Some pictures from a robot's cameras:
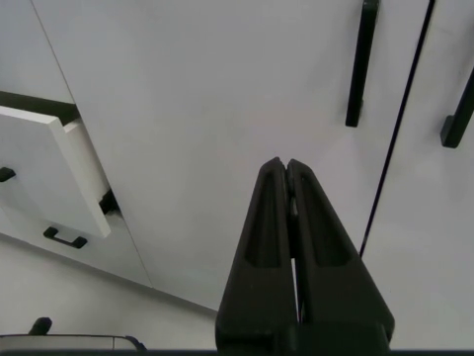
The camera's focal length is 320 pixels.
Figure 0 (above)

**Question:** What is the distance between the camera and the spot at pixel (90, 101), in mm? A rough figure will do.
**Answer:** approximately 412 mm

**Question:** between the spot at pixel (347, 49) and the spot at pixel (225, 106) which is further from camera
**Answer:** the spot at pixel (225, 106)

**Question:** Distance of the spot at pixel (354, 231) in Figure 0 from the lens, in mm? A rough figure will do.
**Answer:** approximately 328 mm

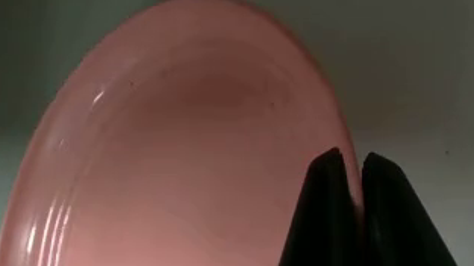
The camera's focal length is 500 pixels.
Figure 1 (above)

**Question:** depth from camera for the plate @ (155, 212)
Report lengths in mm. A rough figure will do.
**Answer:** approximately 178 mm

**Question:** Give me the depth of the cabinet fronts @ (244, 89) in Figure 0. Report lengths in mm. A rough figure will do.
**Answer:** approximately 298 mm

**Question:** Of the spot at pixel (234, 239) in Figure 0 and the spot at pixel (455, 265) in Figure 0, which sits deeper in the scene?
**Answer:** the spot at pixel (234, 239) in Figure 0

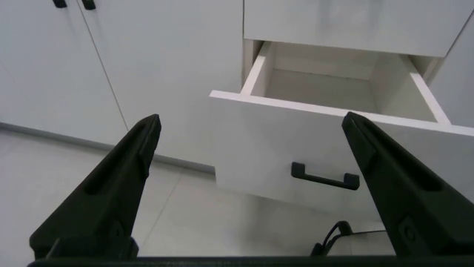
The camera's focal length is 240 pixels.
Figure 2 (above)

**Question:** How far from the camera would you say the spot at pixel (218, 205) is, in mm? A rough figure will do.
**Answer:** approximately 795 mm

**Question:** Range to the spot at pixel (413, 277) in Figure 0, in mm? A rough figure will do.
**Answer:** approximately 329 mm

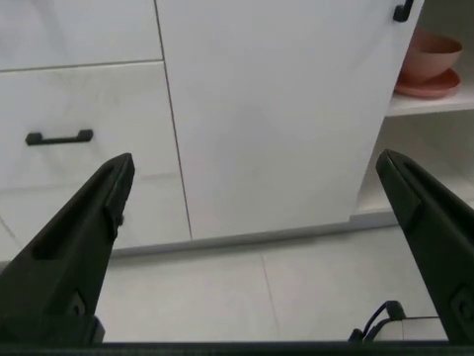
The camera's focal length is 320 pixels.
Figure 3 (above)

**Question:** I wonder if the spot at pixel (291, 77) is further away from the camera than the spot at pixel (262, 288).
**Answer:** no

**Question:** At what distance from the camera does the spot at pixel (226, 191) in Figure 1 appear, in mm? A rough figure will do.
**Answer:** approximately 163 mm

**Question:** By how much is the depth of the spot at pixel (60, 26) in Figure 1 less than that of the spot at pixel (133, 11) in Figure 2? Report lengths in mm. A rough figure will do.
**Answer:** 225 mm

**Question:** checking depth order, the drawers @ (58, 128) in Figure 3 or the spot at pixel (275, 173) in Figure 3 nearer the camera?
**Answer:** the drawers @ (58, 128) in Figure 3

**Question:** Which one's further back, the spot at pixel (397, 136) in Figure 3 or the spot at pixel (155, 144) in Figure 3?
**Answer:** the spot at pixel (397, 136) in Figure 3

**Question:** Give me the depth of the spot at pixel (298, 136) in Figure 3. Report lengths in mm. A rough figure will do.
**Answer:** approximately 586 mm

